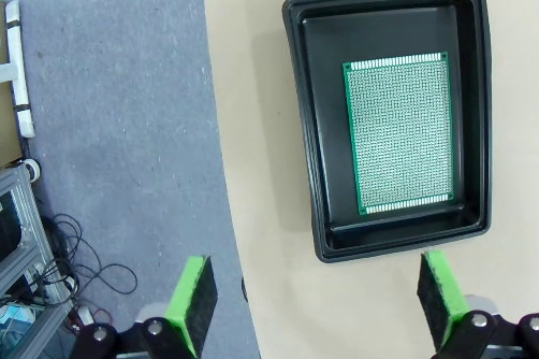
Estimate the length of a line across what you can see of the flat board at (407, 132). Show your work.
Physical size ≈ 8.0 cm
Opposite edges: (351, 138), (451, 128)
Apparent size = √((451 - 351)² + (138 - 128)²) = 100 px
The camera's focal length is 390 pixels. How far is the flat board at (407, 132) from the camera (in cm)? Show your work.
Distance from the camera = focal length × physical size / apparent size = 390 × 8.0 / 100 = 31.2 cm
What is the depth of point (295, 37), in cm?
23.8
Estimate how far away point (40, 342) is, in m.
0.96
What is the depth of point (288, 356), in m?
0.35
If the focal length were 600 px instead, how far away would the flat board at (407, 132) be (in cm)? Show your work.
Distance from the camera = focal length × physical size / apparent size = 600 × 8.0 / 100 = 48.0 cm
